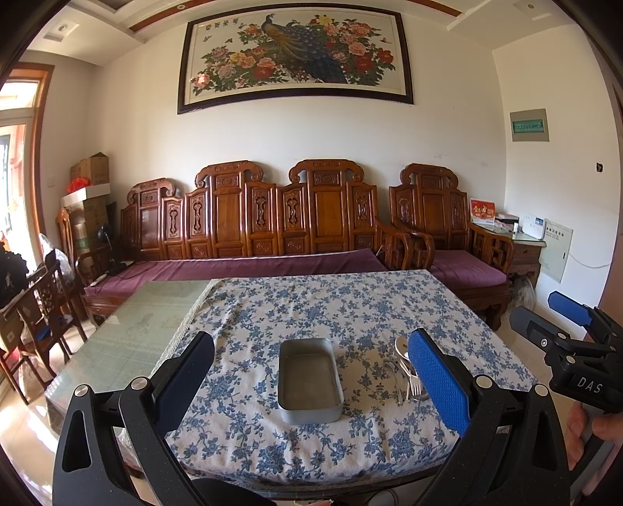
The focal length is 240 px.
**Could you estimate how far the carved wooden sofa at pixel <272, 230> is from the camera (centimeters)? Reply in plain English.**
The z-distance from the camera to the carved wooden sofa at pixel <272, 230> is 162.6 cm.

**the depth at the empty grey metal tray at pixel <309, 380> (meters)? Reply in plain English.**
The estimated depth of the empty grey metal tray at pixel <309, 380> from the camera is 0.494 m.

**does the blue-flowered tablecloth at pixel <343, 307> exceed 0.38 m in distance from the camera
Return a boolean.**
True

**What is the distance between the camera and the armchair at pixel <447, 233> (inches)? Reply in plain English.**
Along the camera's viewing axis, the armchair at pixel <447, 233> is 64.5 in out.

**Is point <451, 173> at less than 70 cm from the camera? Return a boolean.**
False

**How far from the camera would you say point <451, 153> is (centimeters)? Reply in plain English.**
Point <451, 153> lies at roughly 154.3 cm from the camera.

